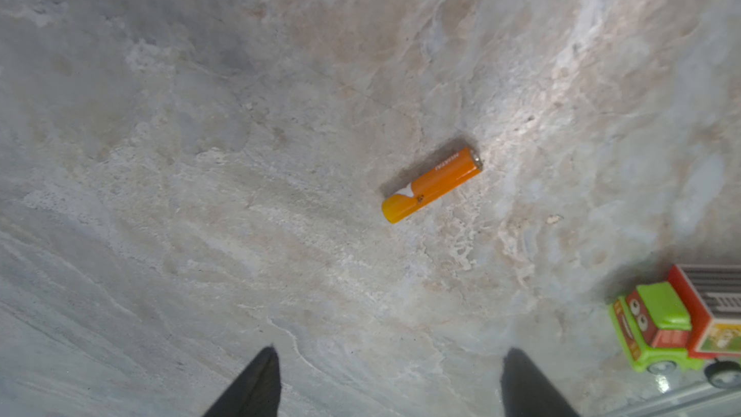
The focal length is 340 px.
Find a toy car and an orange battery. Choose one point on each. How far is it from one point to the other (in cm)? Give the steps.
Toy car: pixel (714, 315), depth: about 12.6 cm
Orange battery: pixel (463, 164), depth: about 12.1 cm
Gap in the image plane: about 10.7 cm
Depth gap = 12.6 - 12.1 = 0.5 cm
Total distance = sqrt(gap in the image plane^2 + depth gap^2) = sqrt(10.7^2 + 0.5^2) = 10.7 cm
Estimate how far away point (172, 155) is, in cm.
14.8
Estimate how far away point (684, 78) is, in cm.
10.3
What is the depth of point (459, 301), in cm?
18.2
